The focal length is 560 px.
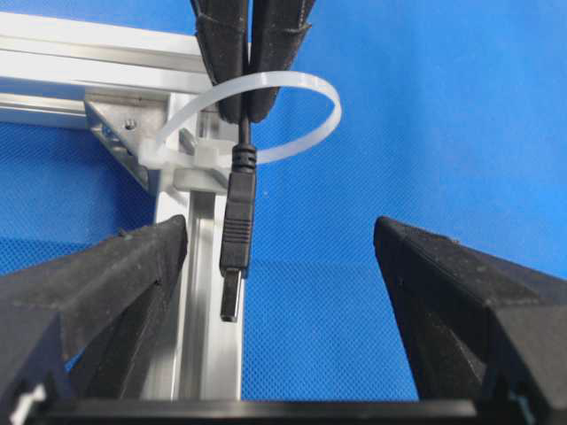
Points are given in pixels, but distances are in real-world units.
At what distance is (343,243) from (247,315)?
0.151ft

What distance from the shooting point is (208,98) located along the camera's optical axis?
15.0 cm

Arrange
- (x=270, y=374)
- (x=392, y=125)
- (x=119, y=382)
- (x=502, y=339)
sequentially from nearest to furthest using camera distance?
(x=502, y=339)
(x=119, y=382)
(x=270, y=374)
(x=392, y=125)

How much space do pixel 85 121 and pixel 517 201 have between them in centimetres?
17.6

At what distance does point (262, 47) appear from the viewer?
150 mm

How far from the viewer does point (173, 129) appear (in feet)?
0.530

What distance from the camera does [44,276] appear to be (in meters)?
0.094

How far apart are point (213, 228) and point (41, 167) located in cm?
7.0

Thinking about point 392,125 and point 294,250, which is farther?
point 392,125

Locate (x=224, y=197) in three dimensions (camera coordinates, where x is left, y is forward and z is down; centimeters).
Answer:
(1.6, 18.2, -0.4)

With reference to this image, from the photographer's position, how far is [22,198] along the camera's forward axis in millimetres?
194

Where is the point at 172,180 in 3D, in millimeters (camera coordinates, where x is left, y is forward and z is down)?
(33, 182, -9)

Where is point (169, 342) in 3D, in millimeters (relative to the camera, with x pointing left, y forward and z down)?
(29, 157, 37)

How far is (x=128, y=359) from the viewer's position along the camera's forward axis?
0.119 m

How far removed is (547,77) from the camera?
0.911 ft

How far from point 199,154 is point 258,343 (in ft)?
0.214

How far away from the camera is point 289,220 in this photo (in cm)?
21.0

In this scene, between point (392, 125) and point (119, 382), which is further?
point (392, 125)

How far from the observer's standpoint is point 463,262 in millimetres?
106

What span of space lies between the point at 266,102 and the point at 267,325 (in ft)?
0.252

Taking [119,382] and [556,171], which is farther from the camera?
[556,171]

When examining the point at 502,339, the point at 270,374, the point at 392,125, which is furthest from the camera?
the point at 392,125
